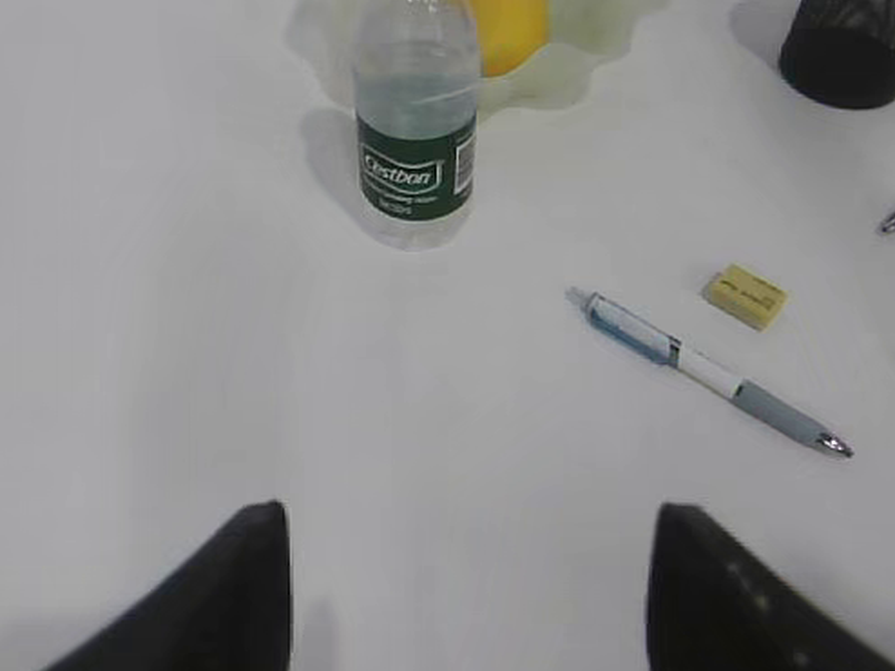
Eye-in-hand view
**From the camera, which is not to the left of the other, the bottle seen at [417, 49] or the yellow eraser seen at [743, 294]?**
the yellow eraser

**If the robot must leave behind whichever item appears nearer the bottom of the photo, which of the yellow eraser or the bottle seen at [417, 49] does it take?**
the bottle

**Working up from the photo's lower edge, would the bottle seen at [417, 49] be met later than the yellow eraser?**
yes

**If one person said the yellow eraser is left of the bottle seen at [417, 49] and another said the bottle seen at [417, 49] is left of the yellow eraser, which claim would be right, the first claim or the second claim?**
the second claim

